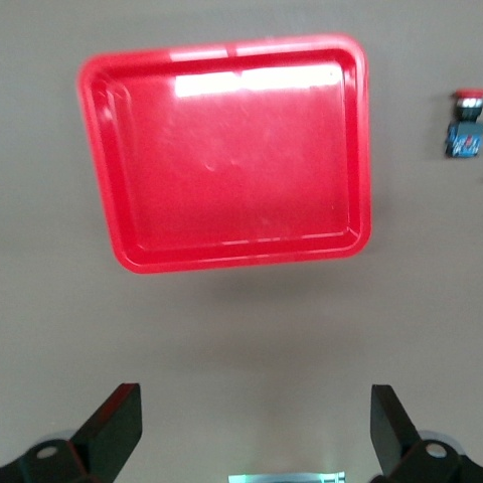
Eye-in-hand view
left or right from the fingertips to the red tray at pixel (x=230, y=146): left
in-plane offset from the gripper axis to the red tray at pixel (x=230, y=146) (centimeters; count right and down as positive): (-5.5, -15.9)
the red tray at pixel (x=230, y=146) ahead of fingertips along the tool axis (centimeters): 34.5
